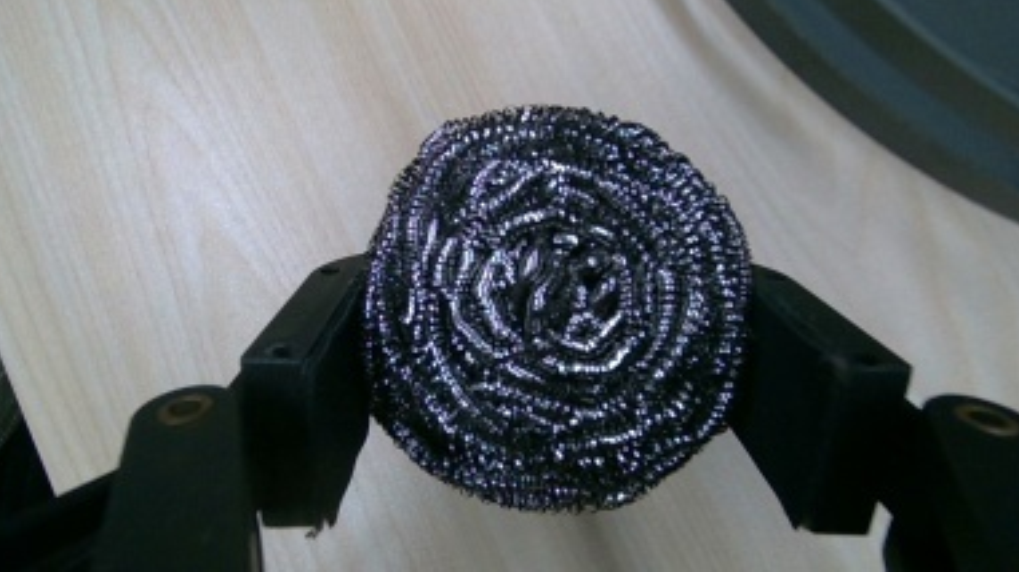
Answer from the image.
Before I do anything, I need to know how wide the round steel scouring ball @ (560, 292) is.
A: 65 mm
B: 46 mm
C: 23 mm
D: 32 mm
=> B: 46 mm
